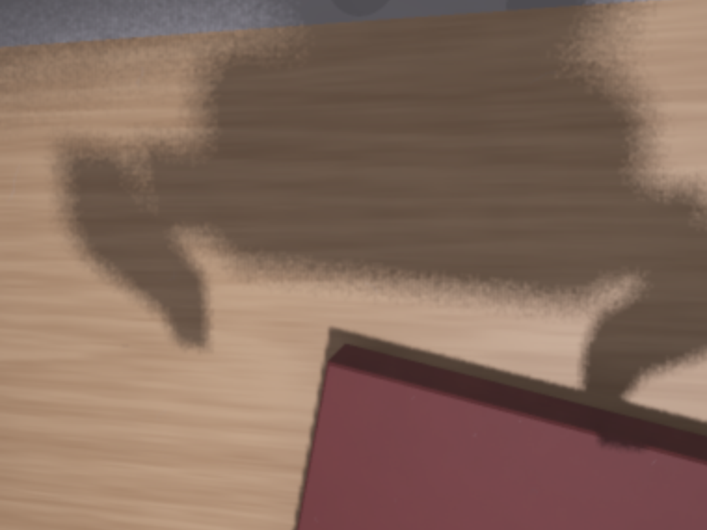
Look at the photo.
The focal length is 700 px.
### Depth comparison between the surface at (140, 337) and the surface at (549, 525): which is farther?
surface at (140, 337)

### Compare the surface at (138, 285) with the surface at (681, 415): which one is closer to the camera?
surface at (681, 415)

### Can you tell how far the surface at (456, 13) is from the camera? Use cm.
18.7

